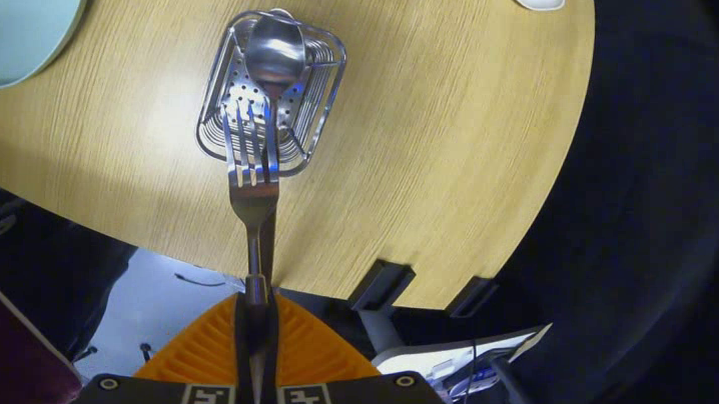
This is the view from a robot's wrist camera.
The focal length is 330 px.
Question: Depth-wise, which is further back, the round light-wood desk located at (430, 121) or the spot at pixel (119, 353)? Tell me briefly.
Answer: I think the spot at pixel (119, 353).

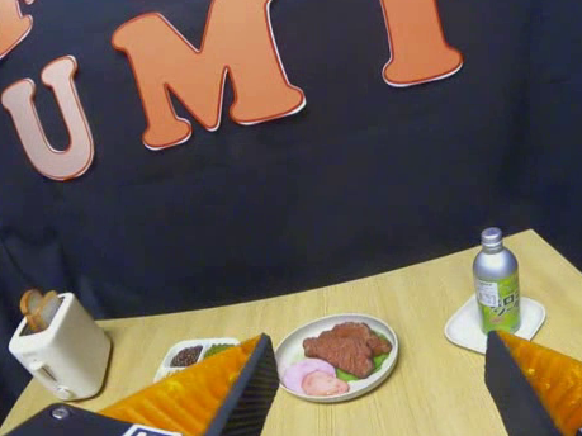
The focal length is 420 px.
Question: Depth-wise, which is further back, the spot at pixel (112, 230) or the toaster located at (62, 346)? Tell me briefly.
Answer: I think the spot at pixel (112, 230).

